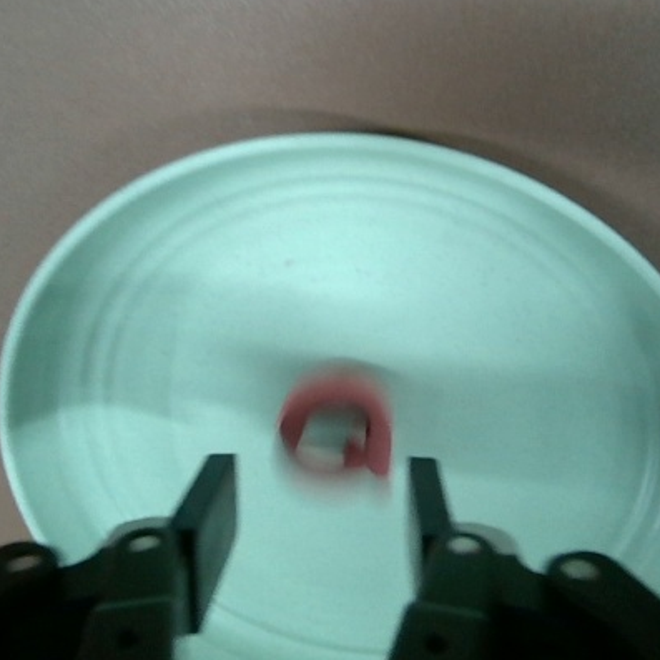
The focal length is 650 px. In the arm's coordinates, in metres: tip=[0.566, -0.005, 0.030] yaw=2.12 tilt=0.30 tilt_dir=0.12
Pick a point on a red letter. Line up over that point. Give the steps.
Red letter: pixel (341, 426)
Spot straight below the gripper: (342, 427)
Offset right in the image ≈ 0.005 m
Offset up in the image ≈ 0.020 m
Image right, in the arm's axes = (cos(yaw), sin(yaw)) = (cos(2.12), sin(2.12)) = (-0.522, 0.853)
Image up, in the arm's axes = (-sin(yaw), cos(yaw)) = (-0.853, -0.522)
Move = offset right × image right + offset up × image up = 0.005 × (-0.522, 0.853) + 0.020 × (-0.853, -0.522) = (-0.020, -0.006) m
Target = tip + move = (0.566, -0.005) + (-0.020, -0.006) = (0.546, -0.011) m
Length of the move = √((-0.020)² + (-0.006)²) = 0.021 m
Already lined up (within 0.02 m)? 0.021 ≥ 0.02, so no
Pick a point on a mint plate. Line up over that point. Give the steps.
Mint plate: pixel (522, 245)
Spot straight below the gripper: (342, 427)
Offset right in the image ≈ 0.049 m
Offset up in the image ≈ 0.065 m
Image right, in the arm's axes = (cos(yaw), sin(yaw)) = (cos(2.12), sin(2.12)) = (-0.522, 0.853)
Image up, in the arm's axes = (-sin(yaw), cos(yaw)) = (-0.853, -0.522)
Move = offset right × image right + offset up × image up = 0.049 × (-0.522, 0.853) + 0.065 × (-0.853, -0.522) = (-0.081, 0.008) m
Target = tip + move = (0.566, -0.005) + (-0.081, 0.008) = (0.485, 0.003) m
Length of the move = √((-0.081)² + 0.008²) = 0.081 m
Already lined up (within 0.02 m)? 0.081 ≥ 0.02, so no
